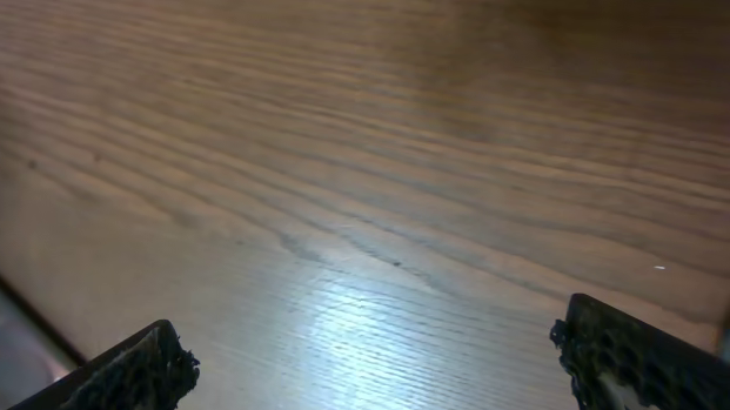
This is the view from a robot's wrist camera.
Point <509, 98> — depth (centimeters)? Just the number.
20.2
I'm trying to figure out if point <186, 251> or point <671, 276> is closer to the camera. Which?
point <671, 276>
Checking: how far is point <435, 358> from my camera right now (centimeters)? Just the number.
23.0
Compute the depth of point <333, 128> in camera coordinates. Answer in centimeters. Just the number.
22.5
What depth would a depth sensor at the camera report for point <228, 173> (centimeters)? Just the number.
24.4
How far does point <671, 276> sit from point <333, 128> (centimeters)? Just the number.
19.6
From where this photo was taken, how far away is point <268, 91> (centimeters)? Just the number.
23.0
